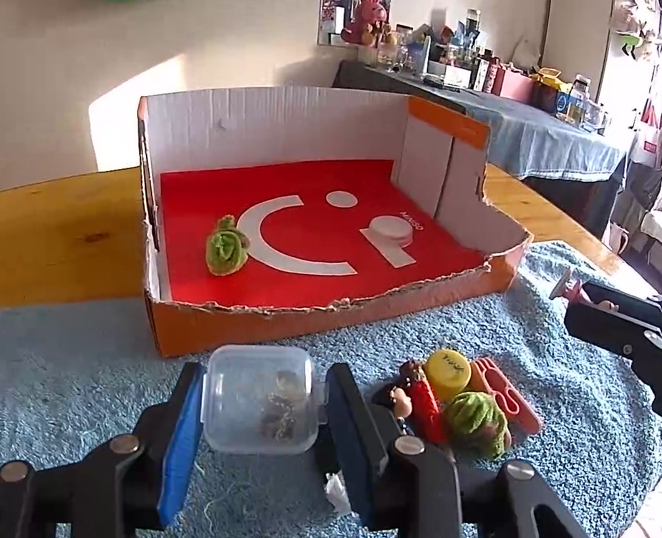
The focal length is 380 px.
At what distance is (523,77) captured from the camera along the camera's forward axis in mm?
1372

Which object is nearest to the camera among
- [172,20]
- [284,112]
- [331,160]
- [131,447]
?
[131,447]

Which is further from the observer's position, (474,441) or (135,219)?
(135,219)

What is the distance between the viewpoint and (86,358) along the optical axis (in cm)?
18.9

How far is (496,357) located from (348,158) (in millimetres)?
261

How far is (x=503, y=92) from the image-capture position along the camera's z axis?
137.7cm

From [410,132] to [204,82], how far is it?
47.61 inches

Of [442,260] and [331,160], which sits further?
[331,160]

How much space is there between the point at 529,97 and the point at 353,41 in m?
0.818

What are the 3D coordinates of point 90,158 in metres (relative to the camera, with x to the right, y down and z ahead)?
(-0.916, -0.445, 1.232)

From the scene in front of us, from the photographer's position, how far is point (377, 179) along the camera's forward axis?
432 millimetres

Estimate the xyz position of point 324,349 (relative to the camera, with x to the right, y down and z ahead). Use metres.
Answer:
(-0.004, 0.049, 0.231)

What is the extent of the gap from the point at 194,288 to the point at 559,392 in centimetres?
26.3

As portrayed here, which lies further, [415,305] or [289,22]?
[289,22]

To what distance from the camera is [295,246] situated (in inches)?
12.21

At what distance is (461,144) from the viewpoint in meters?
0.335

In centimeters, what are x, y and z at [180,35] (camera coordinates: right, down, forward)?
(-52.3, -88.3, 116.0)

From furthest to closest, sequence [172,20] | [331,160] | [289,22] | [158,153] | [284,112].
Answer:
[289,22], [172,20], [331,160], [284,112], [158,153]

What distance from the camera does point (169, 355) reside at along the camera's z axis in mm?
203

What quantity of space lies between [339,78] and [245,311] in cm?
154.3

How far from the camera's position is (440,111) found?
35.1cm

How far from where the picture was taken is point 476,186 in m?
0.330

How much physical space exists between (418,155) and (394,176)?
49 mm
